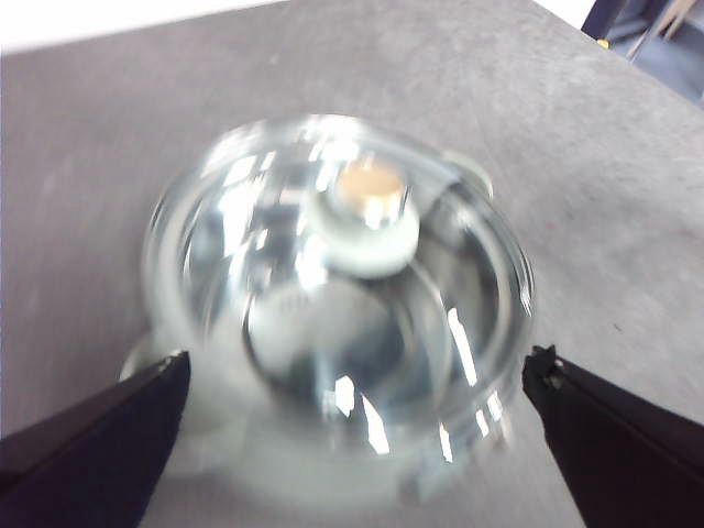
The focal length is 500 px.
What is the projected distance from the fingertips to the lid at pixel 365,329 along the approach direction in mm?
In the pointing direction, the distance still to close between the jaws and the lid at pixel 365,329 is 263mm.

How far must the arm move sideways so the gripper is aligned with the lid at pixel 365,329 in mm?
I need to move sideways to line up with the lid at pixel 365,329, and the move is 5mm right.

